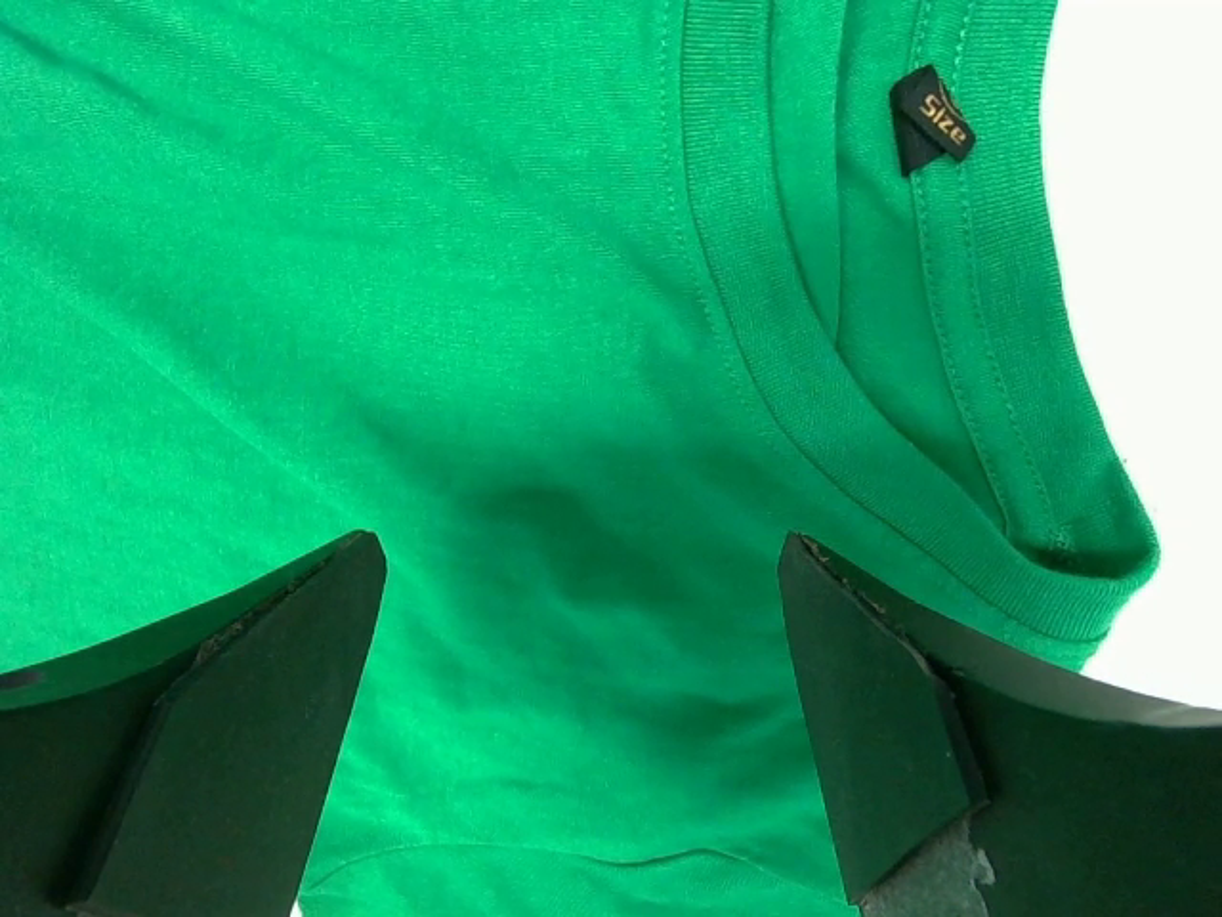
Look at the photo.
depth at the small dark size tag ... 14.2 centimeters.
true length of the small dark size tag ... 1.6 centimeters.
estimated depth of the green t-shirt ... 16.9 centimeters.
